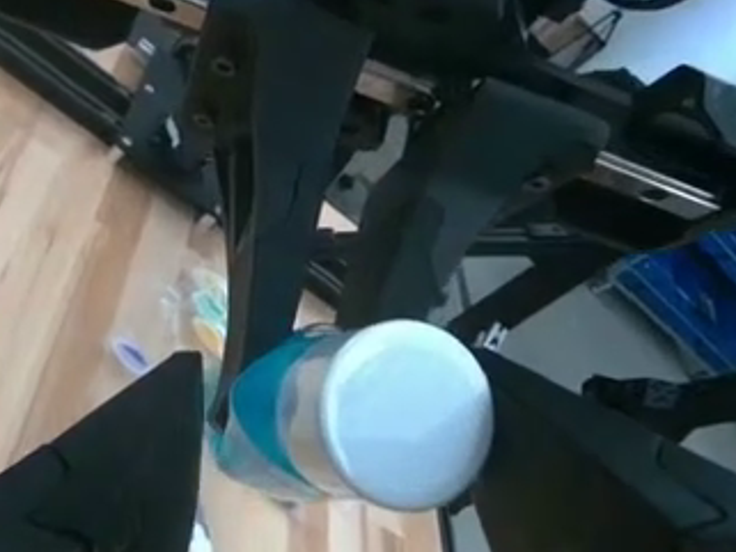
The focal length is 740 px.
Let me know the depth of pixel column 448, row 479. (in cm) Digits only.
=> 9.2
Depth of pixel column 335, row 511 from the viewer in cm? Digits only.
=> 60.3
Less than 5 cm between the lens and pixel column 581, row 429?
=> No
